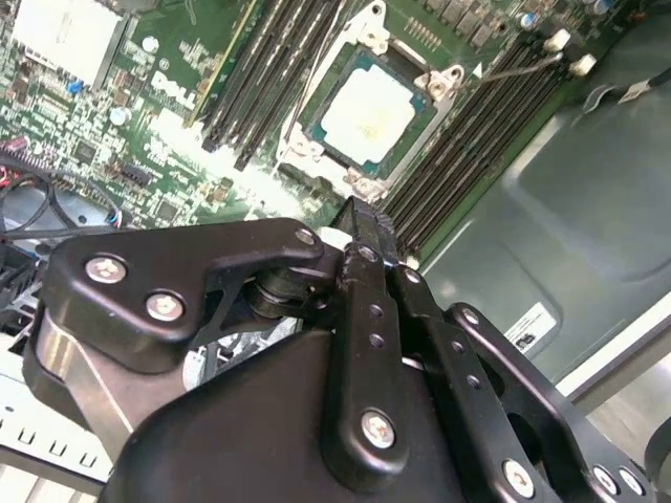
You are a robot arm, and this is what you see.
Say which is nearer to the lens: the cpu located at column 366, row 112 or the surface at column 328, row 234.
the surface at column 328, row 234
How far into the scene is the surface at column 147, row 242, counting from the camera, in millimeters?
83mm
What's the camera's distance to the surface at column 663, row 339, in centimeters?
13.1cm
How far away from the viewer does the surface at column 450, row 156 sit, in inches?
10.0in
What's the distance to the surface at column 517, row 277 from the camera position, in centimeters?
20.4cm
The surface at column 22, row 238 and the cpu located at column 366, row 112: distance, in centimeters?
22.4cm
